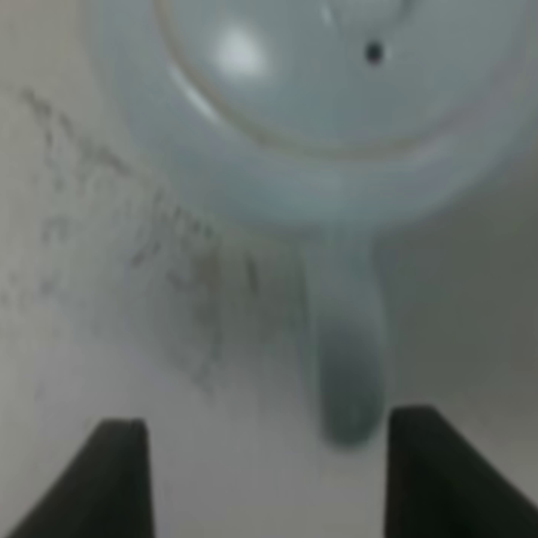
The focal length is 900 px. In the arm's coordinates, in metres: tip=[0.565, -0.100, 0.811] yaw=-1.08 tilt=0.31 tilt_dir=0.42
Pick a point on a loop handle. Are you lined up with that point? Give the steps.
Loop handle: pixel (345, 367)
Where the gripper would land: (238, 350)
Offset right in the picture ≈ 0.023 m
Offset up in the picture ≈ -0.003 m
Picture right, in the arm's axes = (cos(yaw), sin(yaw)) = (cos(-1.08), sin(-1.08)) = (0.471, -0.882)
Picture up, in the arm's axes = (-sin(yaw), cos(yaw)) = (0.882, 0.471)
Move = offset right · picture right + offset up · picture up = 0.023 · (0.471, -0.882) + (-0.003) · (0.882, 0.471) = (0.008, -0.022) m
Goal = tip + move = (0.565, -0.100) + (0.008, -0.022) = (0.573, -0.122) m
Distance to move = √(0.008² + (-0.022)²) = 0.023 m
Lined up (within 0.02 m)? 0.023 ≥ 0.02, so no
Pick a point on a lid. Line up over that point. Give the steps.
Lid: pixel (336, 0)
Where the gripper would land: (238, 350)
Offset right in the picture ≈ 0.020 m
Offset up in the picture ≈ 0.072 m
Picture right, in the arm's axes = (cos(yaw), sin(yaw)) = (cos(-1.08), sin(-1.08)) = (0.471, -0.882)
Picture up, in the arm's axes = (-sin(yaw), cos(yaw)) = (0.882, 0.471)
Move = offset right · picture right + offset up · picture up = 0.020 · (0.471, -0.882) + 0.072 · (0.882, 0.471) = (0.073, 0.016) m
Goal = tip + move = (0.565, -0.100) + (0.073, 0.016) = (0.638, -0.084) m
Distance to move = √(0.073² + 0.016²) = 0.075 m
Lined up before moving (within 0.02 m)? 0.075 ≥ 0.02, so no
